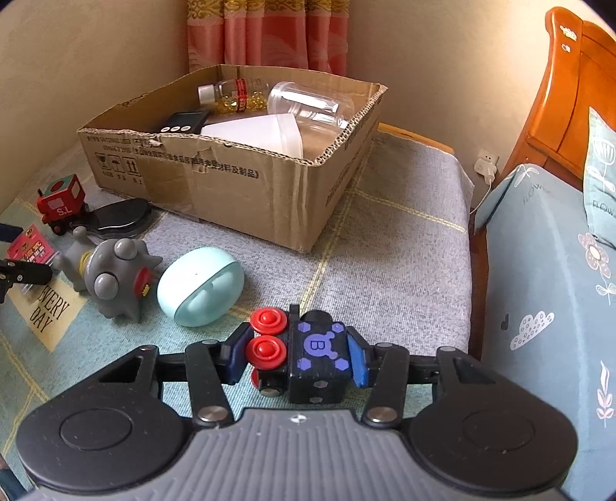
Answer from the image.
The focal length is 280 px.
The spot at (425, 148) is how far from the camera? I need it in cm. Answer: 34.2
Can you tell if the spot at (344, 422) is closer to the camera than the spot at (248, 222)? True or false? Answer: true
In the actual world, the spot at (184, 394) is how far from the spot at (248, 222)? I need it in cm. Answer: 12.4
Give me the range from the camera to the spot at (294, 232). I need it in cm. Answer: 19.1
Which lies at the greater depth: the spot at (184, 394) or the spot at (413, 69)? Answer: spot at (413, 69)
